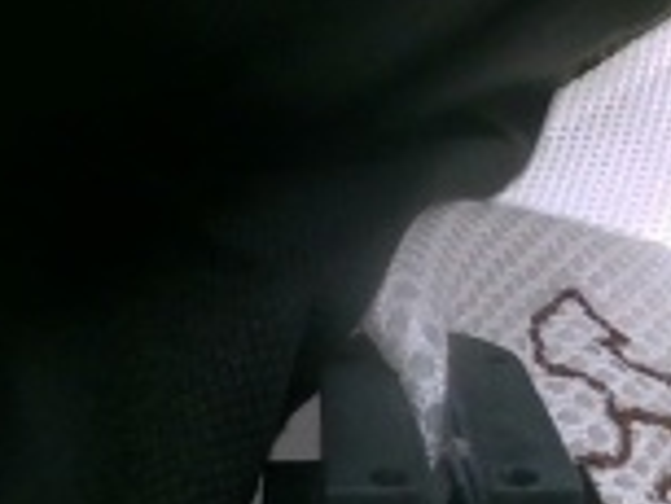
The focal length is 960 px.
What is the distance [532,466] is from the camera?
0.08 m

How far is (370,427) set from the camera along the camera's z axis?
0.300 ft

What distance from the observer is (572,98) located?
1.070 ft

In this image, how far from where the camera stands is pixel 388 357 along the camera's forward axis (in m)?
0.12

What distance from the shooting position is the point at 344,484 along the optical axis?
0.08m

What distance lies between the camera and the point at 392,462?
8.6 cm
